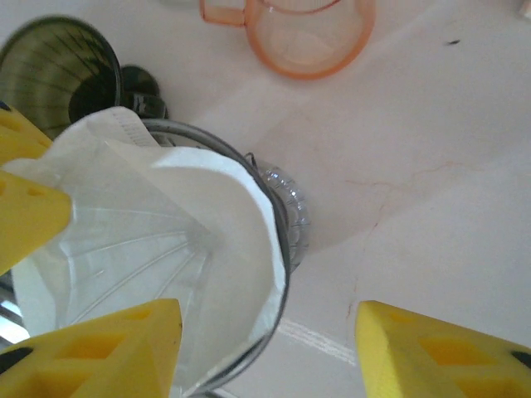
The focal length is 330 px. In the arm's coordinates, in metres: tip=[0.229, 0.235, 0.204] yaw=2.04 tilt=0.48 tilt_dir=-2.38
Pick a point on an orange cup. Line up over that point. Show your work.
Orange cup: pixel (311, 37)
Spot straight below the gripper: (276, 295)
Gap right in the picture ~ 0.008 m
Gap up in the picture ~ 0.171 m
Picture right, in the arm's axes = (cos(yaw), sin(yaw)) = (cos(2.04), sin(2.04)) = (-0.452, 0.892)
Picture up, in the arm's axes = (-sin(yaw), cos(yaw)) = (-0.892, -0.452)
Move = gap right * picture right + gap up * picture up = 0.008 * (-0.452, 0.892) + 0.171 * (-0.892, -0.452) = (-0.156, -0.070) m
New position = tip + move = (0.229, 0.235) + (-0.156, -0.070) = (0.073, 0.165) m
Length of the move = sqrt((-0.156)**2 + (-0.070)**2) = 0.171 m
Lined up before the move (within 0.02 m)? 0.171 >= 0.02, so no
